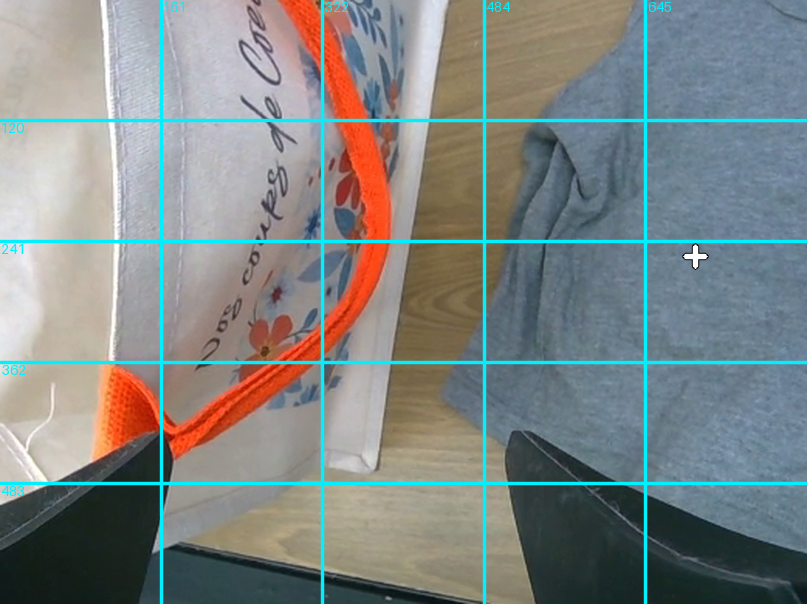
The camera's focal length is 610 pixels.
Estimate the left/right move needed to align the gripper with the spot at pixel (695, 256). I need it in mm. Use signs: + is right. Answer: 165
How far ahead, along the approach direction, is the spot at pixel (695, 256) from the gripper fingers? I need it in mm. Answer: 141
